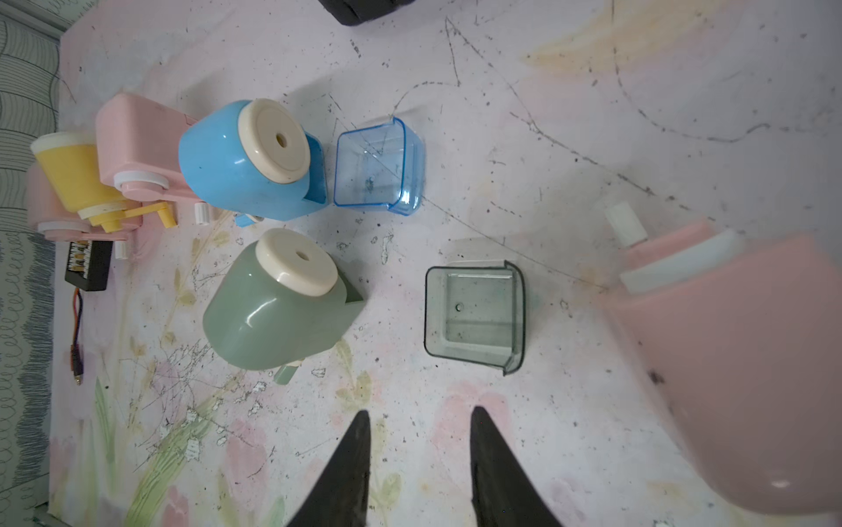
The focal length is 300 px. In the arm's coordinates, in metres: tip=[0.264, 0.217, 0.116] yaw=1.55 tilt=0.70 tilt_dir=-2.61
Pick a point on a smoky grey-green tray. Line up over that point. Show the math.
Smoky grey-green tray: pixel (473, 315)
Where the gripper would land: (483, 363)
Error right in the picture ~ -0.006 m
Error up in the picture ~ 0.028 m
Picture right, in the arm's axes = (cos(yaw), sin(yaw)) = (cos(1.55), sin(1.55)) = (0.021, 1.000)
Picture up, in the arm's axes = (-sin(yaw), cos(yaw)) = (-1.000, 0.021)
Move = error right * picture right + error up * picture up = -0.006 * (0.021, 1.000) + 0.028 * (-1.000, 0.021) = (-0.028, -0.005) m
New position = tip + move = (0.264, 0.217) + (-0.028, -0.005) = (0.236, 0.212) m
Length of the move = sqrt((-0.028)**2 + (-0.005)**2) = 0.028 m
Lined up to begin with (within 0.02 m)? 0.028 >= 0.02, so no
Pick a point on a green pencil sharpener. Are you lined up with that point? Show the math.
Green pencil sharpener: pixel (274, 305)
Where the gripper would land: (483, 363)
Error right in the picture ~ -0.095 m
Error up in the picture ~ 0.033 m
Picture right, in the arm's axes = (cos(yaw), sin(yaw)) = (cos(1.55), sin(1.55)) = (0.021, 1.000)
Picture up, in the arm's axes = (-sin(yaw), cos(yaw)) = (-1.000, 0.021)
Move = error right * picture right + error up * picture up = -0.095 * (0.021, 1.000) + 0.033 * (-1.000, 0.021) = (-0.035, -0.094) m
New position = tip + move = (0.264, 0.217) + (-0.035, -0.094) = (0.229, 0.123) m
Length of the move = sqrt((-0.035)**2 + (-0.094)**2) = 0.100 m
Lined up (within 0.02 m)? 0.100 >= 0.02, so no
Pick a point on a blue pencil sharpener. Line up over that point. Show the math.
Blue pencil sharpener: pixel (246, 165)
Where the gripper would land: (483, 363)
Error right in the picture ~ -0.122 m
Error up in the picture ~ 0.110 m
Picture right, in the arm's axes = (cos(yaw), sin(yaw)) = (cos(1.55), sin(1.55)) = (0.021, 1.000)
Picture up, in the arm's axes = (-sin(yaw), cos(yaw)) = (-1.000, 0.021)
Move = error right * picture right + error up * picture up = -0.122 * (0.021, 1.000) + 0.110 * (-1.000, 0.021) = (-0.113, -0.120) m
New position = tip + move = (0.264, 0.217) + (-0.113, -0.120) = (0.151, 0.097) m
Length of the move = sqrt((-0.113)**2 + (-0.120)**2) = 0.165 m
Lined up to begin with (within 0.02 m)? 0.165 >= 0.02, so no
